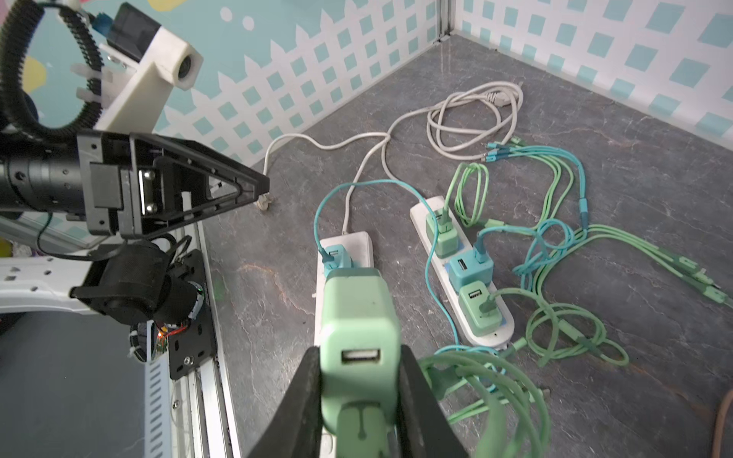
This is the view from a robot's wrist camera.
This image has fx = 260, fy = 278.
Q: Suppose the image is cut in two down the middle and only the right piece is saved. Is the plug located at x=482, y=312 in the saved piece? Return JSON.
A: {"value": "yes"}
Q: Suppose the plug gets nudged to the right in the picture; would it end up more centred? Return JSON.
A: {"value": "no"}
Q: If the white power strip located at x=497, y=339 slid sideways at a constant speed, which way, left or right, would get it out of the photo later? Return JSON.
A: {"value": "left"}
